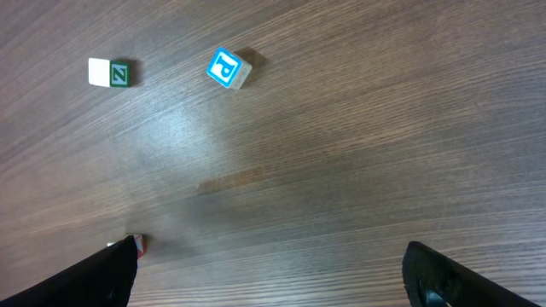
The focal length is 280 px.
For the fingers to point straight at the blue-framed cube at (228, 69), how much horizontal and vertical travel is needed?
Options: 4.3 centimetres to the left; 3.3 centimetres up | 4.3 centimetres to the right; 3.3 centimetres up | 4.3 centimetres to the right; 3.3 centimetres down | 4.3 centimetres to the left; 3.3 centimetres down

4.3 centimetres to the left; 3.3 centimetres up

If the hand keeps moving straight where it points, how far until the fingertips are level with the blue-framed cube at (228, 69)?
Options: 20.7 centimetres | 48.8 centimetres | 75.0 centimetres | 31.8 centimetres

20.7 centimetres

